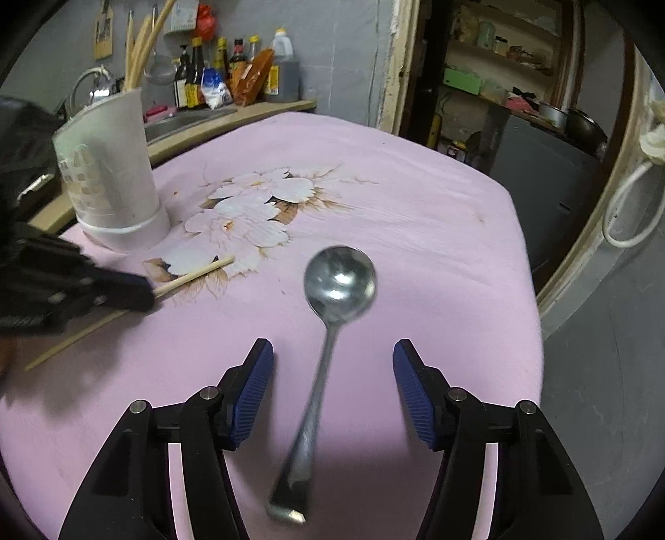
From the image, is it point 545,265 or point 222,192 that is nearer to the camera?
point 222,192

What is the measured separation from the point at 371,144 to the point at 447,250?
239 mm

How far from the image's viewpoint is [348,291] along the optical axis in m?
0.143

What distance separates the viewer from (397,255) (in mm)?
185

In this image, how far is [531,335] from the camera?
13.5 centimetres

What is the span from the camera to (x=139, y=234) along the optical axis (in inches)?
6.58

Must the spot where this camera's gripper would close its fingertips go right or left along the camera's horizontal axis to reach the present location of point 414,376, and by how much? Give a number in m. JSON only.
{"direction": "right", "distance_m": 0.031}

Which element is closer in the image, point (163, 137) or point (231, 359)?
point (231, 359)

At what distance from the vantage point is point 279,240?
19.3 cm

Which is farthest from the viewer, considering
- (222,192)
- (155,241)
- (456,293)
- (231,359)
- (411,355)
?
(222,192)

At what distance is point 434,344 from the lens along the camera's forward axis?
133 mm

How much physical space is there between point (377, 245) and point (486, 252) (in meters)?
0.100

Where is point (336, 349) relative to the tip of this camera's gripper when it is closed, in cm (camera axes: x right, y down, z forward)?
(0.2, 0.2, 0.4)

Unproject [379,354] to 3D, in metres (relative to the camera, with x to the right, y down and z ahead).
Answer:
(0.026, 0.041, 0.131)

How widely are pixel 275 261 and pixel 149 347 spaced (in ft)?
0.340

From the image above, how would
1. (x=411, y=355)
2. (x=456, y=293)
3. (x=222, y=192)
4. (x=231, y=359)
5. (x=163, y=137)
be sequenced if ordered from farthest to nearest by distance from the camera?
(x=163, y=137)
(x=222, y=192)
(x=456, y=293)
(x=231, y=359)
(x=411, y=355)

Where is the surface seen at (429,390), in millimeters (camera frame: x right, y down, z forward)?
(34, 39, 77)

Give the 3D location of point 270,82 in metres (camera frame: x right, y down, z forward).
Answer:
(-0.172, -0.569, 0.571)

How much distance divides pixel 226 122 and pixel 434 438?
613 millimetres

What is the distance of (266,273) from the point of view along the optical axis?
17.0cm

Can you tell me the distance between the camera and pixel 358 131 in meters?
0.383

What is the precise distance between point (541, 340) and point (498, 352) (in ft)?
0.169

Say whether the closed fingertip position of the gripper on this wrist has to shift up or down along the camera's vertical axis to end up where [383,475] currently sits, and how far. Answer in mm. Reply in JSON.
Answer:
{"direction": "down", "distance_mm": 52}

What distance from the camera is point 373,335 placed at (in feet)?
0.459

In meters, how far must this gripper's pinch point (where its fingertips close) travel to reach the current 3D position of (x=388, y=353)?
0.031

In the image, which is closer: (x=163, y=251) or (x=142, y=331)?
(x=142, y=331)

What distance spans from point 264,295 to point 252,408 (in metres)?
0.084
